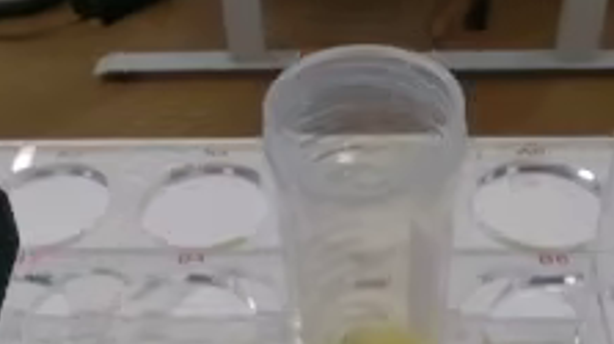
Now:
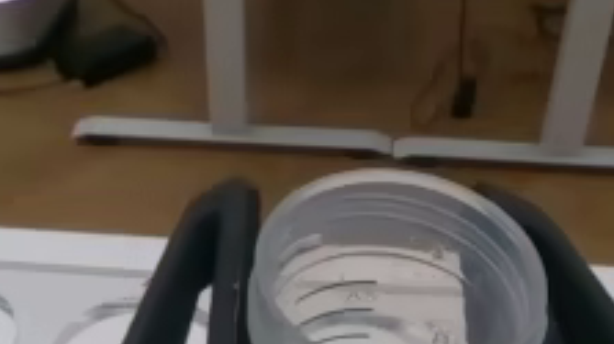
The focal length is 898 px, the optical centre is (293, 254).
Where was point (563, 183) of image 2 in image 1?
[580, 86]
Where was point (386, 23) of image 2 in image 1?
out of view
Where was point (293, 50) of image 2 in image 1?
out of view
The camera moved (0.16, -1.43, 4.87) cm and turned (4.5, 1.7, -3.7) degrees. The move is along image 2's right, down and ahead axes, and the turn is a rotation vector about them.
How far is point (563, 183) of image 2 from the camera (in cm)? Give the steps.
Match in image 1: (580, 86)
Lens distortion: small
Corrected for the turn = (580, 86) rotated by (-4.5, -1.7, 3.7) degrees = (556, 177)
Shift in x = 556 - 563 = -7 px, too small to triangulate
Estimated depth ~ 160.1 cm
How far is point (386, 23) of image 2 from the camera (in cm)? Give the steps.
Match in image 1: out of view, so can't triangulate
Estimated depth ~ 212.2 cm
